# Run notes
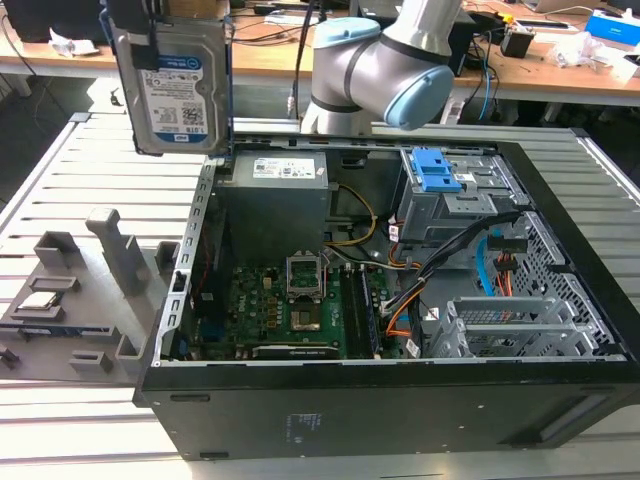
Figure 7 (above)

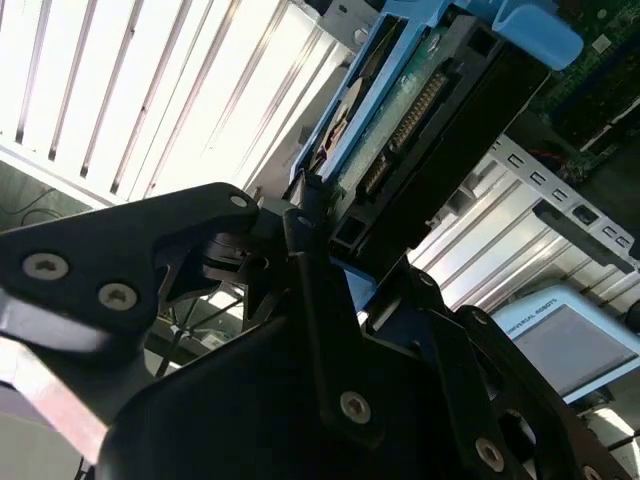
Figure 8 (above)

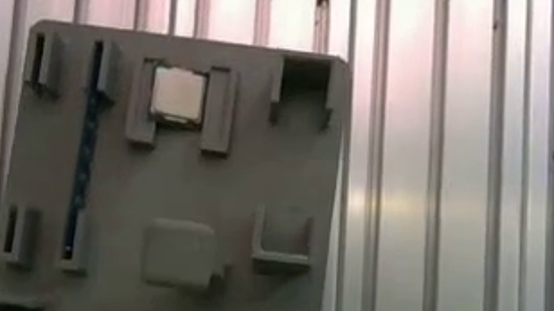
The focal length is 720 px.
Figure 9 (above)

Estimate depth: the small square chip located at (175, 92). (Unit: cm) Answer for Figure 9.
Approximately 44.9 centimeters.
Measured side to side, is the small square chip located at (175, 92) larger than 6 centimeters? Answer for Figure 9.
Nope.
